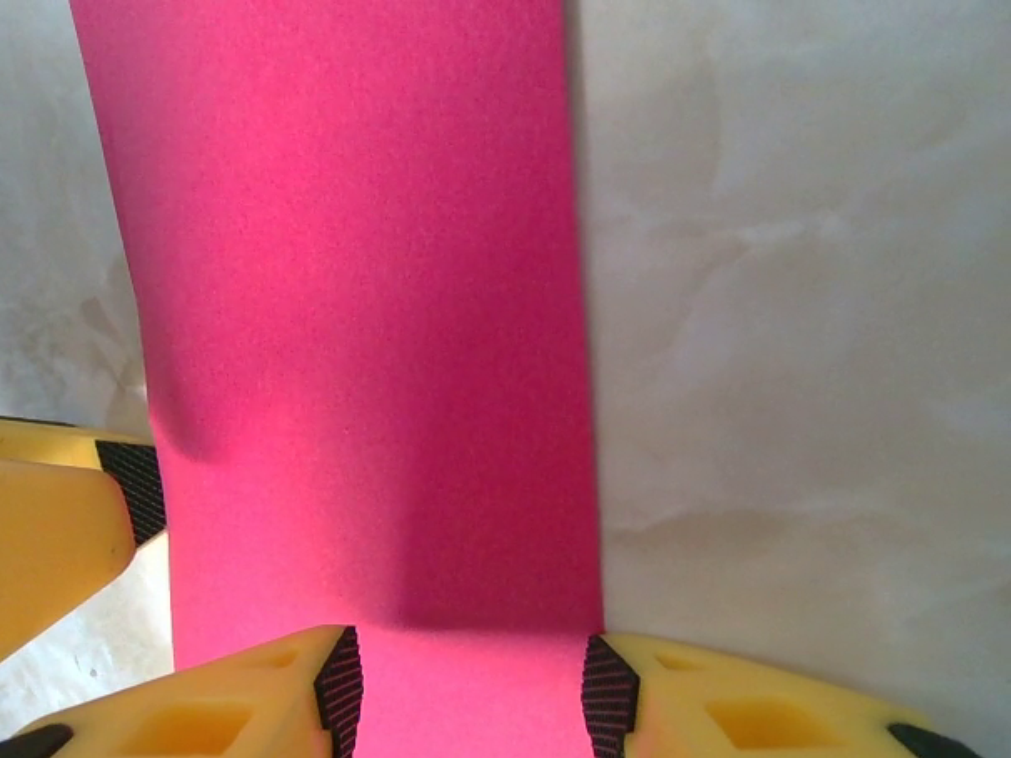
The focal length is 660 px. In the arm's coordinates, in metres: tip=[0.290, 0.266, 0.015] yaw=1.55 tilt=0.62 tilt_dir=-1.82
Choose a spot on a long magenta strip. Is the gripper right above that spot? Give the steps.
Long magenta strip: pixel (341, 179)
Spot straight below the gripper: (508, 629)
Offset right in the image: about -0.028 m
Offset up in the image: about 0.064 m
Image right, in the arm's axes = (cos(yaw), sin(yaw)) = (cos(1.55), sin(1.55)) = (0.021, 1.000)
Image up, in the arm's axes = (-sin(yaw), cos(yaw)) = (-1.000, 0.021)
Move = offset right * image right + offset up * image up = -0.028 * (0.021, 1.000) + 0.064 * (-1.000, 0.021) = (-0.065, -0.027) m
New position = tip + move = (0.290, 0.266) + (-0.065, -0.027) = (0.225, 0.239) m
Distance to move = sqrt((-0.065)^2 + (-0.027)^2) = 0.070 m
Lined up (within 0.02 m)? 0.070 >= 0.02, so no
